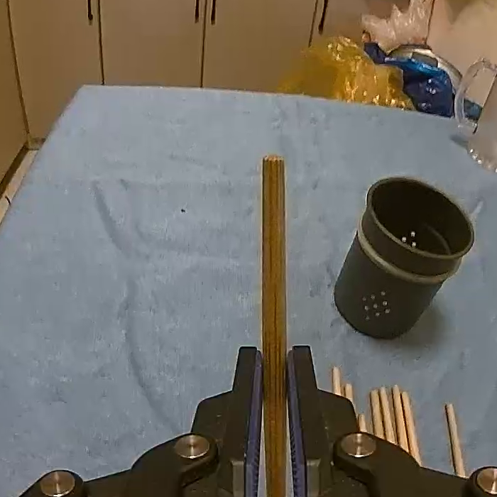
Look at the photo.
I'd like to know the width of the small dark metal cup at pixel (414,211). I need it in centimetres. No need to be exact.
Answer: 7cm
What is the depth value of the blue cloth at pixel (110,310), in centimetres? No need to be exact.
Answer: 31cm
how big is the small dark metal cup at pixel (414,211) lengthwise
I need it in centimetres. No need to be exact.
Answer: 12cm
